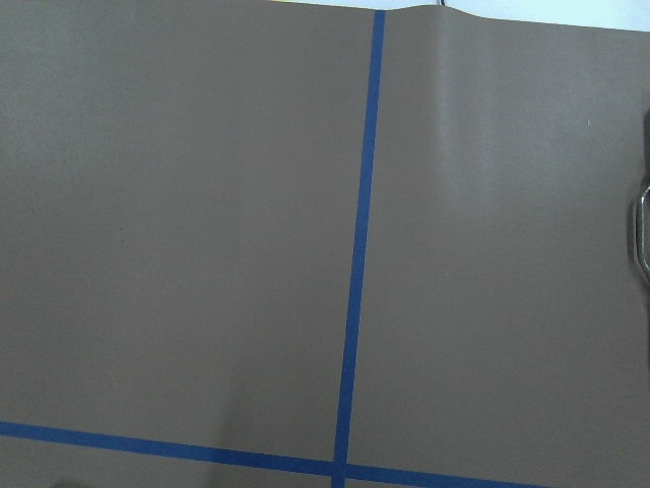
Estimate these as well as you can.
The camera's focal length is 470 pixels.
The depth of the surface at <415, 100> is 0.42m.
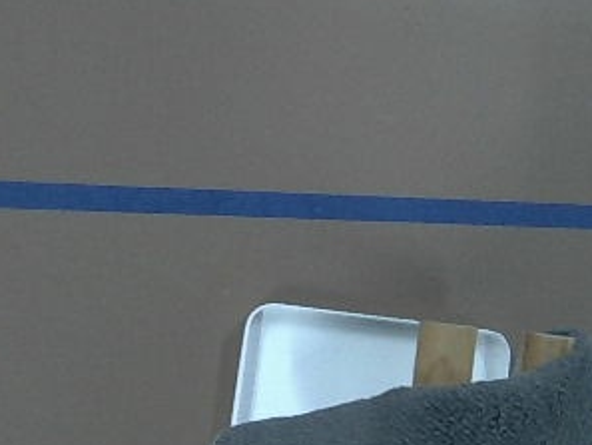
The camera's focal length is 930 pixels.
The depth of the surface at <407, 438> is 0.23m.
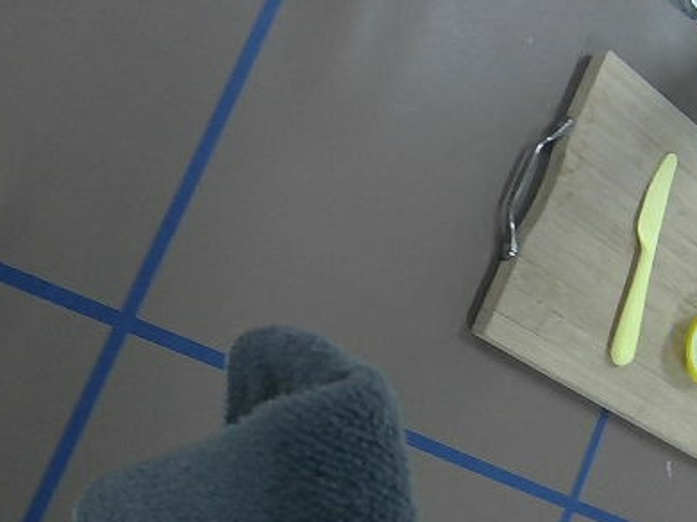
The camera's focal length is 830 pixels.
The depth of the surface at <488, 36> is 0.60m.
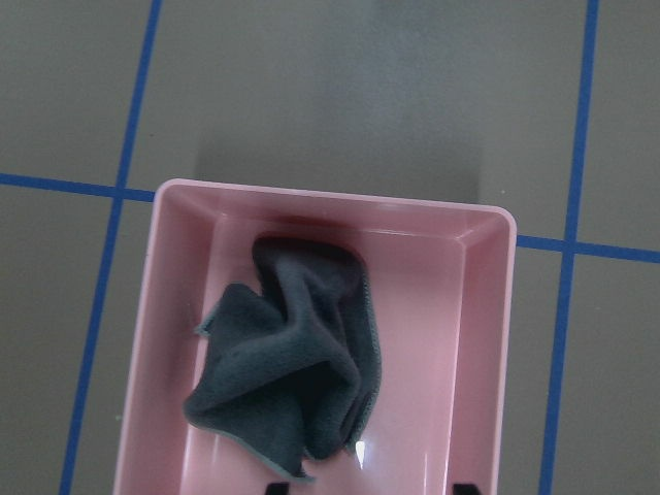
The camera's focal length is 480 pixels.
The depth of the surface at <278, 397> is 0.39m.
